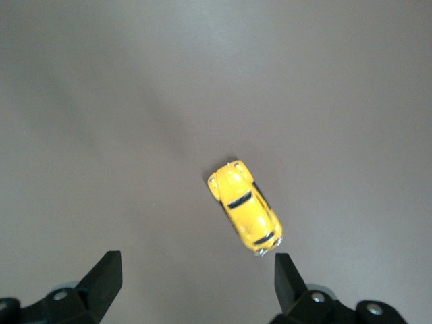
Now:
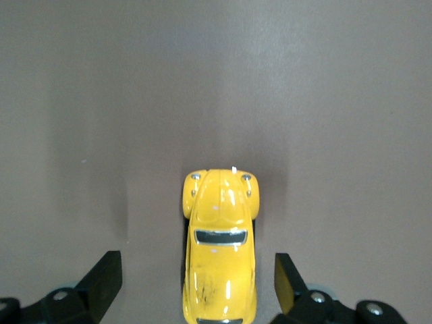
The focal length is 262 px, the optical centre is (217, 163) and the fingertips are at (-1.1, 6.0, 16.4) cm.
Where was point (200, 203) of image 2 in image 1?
[222, 190]
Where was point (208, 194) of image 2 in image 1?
[222, 184]
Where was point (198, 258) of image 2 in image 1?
[236, 216]
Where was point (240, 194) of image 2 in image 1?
[238, 174]
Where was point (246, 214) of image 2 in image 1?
[246, 182]
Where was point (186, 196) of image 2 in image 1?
[213, 191]
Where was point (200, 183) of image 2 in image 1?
[216, 181]
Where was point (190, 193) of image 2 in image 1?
[214, 188]
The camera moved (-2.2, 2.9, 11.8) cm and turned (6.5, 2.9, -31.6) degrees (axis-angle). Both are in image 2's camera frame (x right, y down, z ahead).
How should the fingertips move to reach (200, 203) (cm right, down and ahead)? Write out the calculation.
In image 1: (222, 190)
Lens distortion: small
Without the rotation = (222, 190) rotated by (-6.5, -2.9, 31.6) degrees = (186, 214)
Disparity in x = 186 − 200 = -14 px
Pixels from centre = 186 − 217 = -31 px
Depth = (focal length × move right − pixels from centre × move ahead) ÷ disparity = (262 × (-2.2) − (-31) × 11.8) ÷ (-14) = (-576.4 − (-365.8)) ÷ (-14) = -210.6 ÷ (-14) = 15.0 cm
Right of the camera = (x − centre x) × depth ÷ focal length = (200 − 217) × 15.0 ÷ 262 = -1.0 cm
Down from the camera = (y − centre y) × depth ÷ focal length = (203 − 163) × 15.0 ÷ 262 = 2.3 cm
From the fingertips = (right, down, depth) − fingertips = (-1.0, 2.3, 15.0) − (-1.1, 6.0, 16.4) = (0.1, -3.7, -1.4) cm
Between the fingers? no
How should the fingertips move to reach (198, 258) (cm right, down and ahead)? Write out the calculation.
In image 1: (236, 216)
Lens distortion: small
Without the rotation = (236, 216) rotated by (-6.5, -2.9, 31.6) degrees = (184, 245)
Disparity in x = 184 − 198 = -14 px
Pixels from centre = 184 − 217 = -33 px
Depth = (focal length × move right − pixels from centre × move ahead) ÷ disparity = (262 × (-2.2) − (-33) × 11.8) ÷ (-14) = (-576.4 − (-389.4)) ÷ (-14) = -187 ÷ (-14) = 13.4 cm
Right of the camera = (x − centre x) × depth ÷ focal length = (198 − 217) × 13.4 ÷ 262 = -1.0 cm
Down from the camera = (y − centre y) × depth ÷ focal length = (258 − 163) × 13.4 ÷ 262 = 4.9 cm
From the fingertips = (right, down, depth) − fingertips = (-1.0, 4.9, 13.4) − (-1.1, 6.0, 16.4) = (0.1, -1.1, -3.0) cm
Between the fingers? maybe
